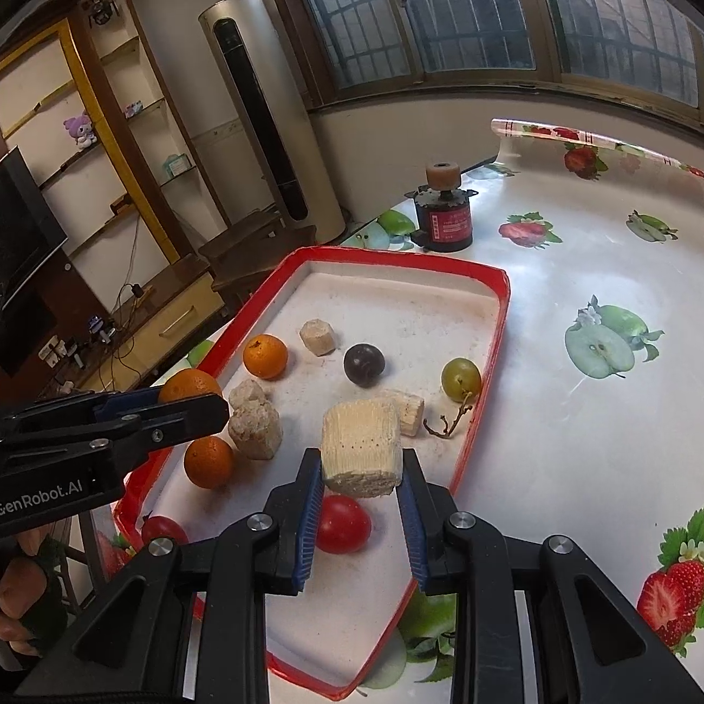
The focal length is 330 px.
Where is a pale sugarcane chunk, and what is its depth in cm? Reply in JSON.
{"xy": [360, 452], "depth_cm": 10.8}
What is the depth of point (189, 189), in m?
1.560
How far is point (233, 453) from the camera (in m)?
0.206
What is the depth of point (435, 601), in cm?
13.7
